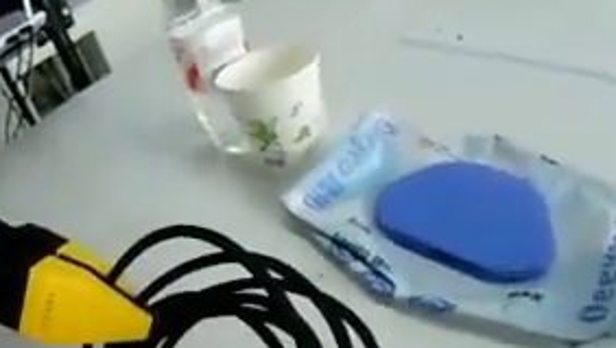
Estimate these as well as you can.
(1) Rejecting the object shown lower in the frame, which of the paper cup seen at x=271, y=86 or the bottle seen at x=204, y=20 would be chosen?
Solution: the bottle
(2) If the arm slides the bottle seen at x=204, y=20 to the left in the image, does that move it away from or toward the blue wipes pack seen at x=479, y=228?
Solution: away from
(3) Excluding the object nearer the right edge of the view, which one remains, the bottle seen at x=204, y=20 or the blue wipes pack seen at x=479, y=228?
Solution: the bottle
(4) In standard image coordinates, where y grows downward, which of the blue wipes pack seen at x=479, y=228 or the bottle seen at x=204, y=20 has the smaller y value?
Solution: the bottle
